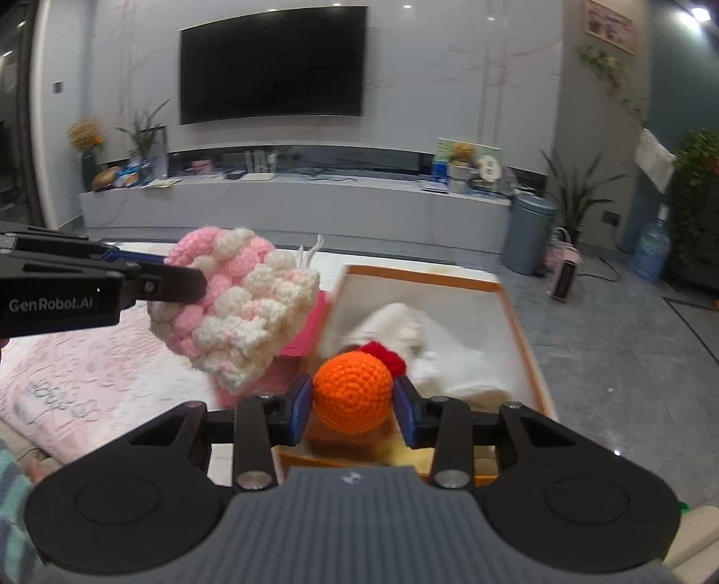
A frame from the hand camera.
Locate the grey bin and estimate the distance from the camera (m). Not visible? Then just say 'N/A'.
<526, 234>, 1.5 m
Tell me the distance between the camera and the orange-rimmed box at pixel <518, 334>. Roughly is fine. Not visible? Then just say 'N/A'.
0.3 m.
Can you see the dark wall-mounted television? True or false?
True.
